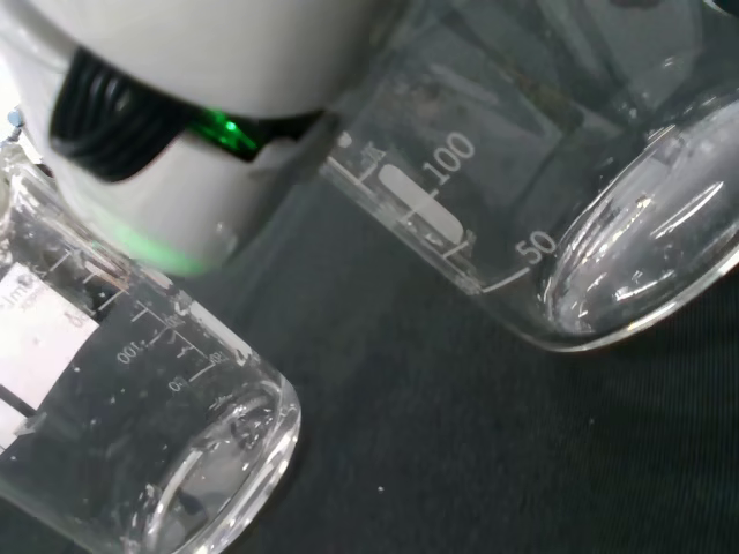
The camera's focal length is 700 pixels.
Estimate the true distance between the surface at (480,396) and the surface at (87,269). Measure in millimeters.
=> Roughly 93mm.
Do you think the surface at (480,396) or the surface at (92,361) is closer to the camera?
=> Pretty sure it's the surface at (480,396).
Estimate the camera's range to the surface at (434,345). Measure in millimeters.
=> Roughly 171mm.
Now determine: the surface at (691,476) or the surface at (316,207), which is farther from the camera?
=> Farther: the surface at (316,207)
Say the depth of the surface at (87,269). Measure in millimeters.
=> It's 163mm away.
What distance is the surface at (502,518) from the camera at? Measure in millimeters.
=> 117mm.
